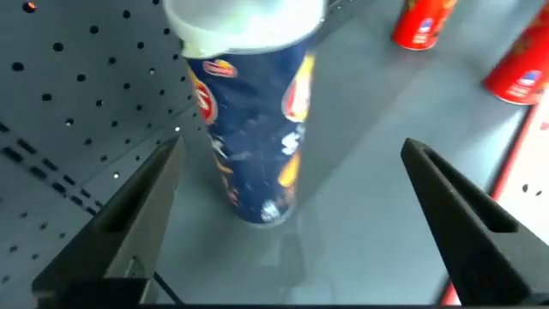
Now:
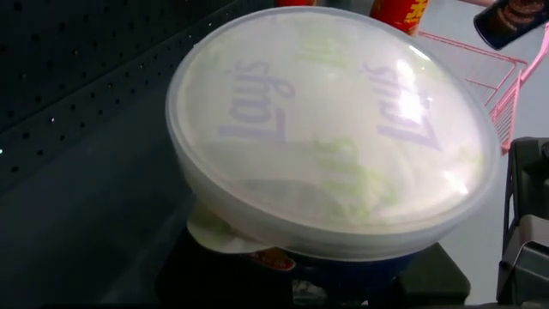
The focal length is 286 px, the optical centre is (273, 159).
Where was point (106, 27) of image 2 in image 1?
hidden
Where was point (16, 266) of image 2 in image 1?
[171, 245]
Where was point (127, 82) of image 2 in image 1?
hidden
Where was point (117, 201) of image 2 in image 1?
hidden
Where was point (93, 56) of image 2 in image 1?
hidden
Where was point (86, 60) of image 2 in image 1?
hidden
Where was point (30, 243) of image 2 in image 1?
[180, 226]
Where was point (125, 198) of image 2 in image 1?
hidden
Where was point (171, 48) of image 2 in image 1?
hidden
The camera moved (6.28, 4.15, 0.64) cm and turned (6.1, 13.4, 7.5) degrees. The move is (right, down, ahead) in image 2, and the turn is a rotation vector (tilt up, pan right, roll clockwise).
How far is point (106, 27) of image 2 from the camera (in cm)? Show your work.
Same point in image 1: hidden, so can't triangulate
Depth by eye ≈ 31.3 cm
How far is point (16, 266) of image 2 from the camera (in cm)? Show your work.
Same point in image 1: (171, 245)
Lens distortion: small
With the camera's turn undone = (171, 245) rotated by (-6.1, -13.4, -7.5) degrees = (97, 312)
Disparity in x = 97 - 16 = 81 px
Pixels from centre = 97 - 273 = -176 px
Depth = (focal length · move right - pixels from centre · move ahead) / disparity = (286 · 6.28 - (-176) · 0.64) / 81 = (1796.08 - (-112.64)) / 81 = 1908.72 / 81 = 23.6 cm
